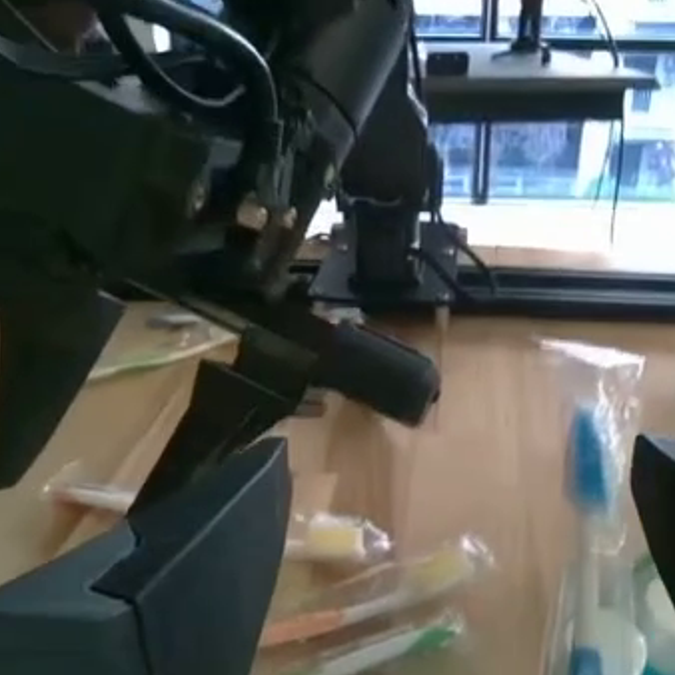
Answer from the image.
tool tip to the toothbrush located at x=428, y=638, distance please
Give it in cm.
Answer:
Around 20.0 centimetres
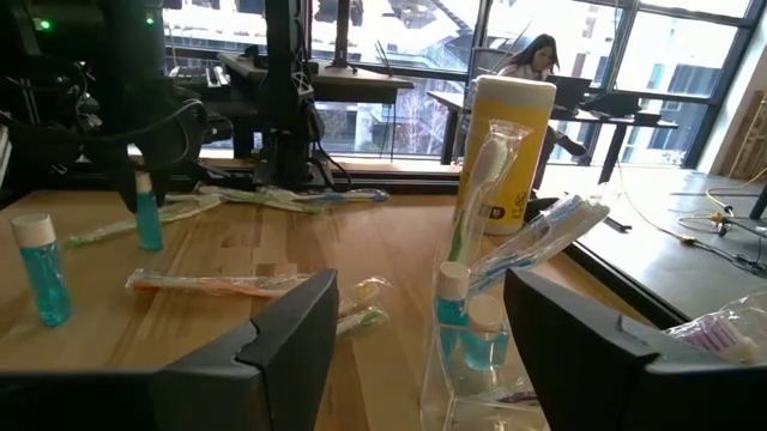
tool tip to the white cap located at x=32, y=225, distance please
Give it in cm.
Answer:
Around 33.5 centimetres
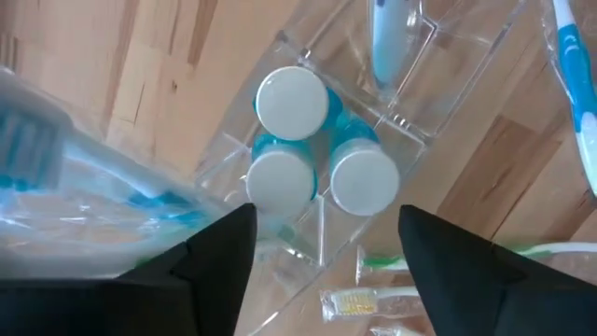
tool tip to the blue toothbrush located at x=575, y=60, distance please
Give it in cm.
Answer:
Around 16.7 centimetres
